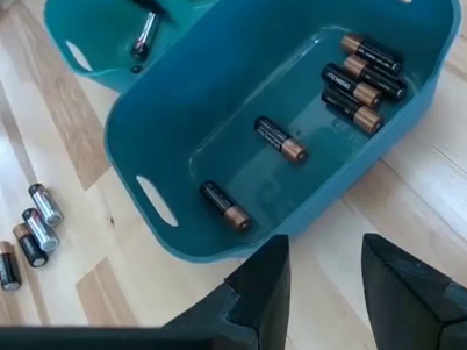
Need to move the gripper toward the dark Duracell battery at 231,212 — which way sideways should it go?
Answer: left
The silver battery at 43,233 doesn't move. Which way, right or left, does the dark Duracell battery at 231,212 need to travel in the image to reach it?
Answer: left
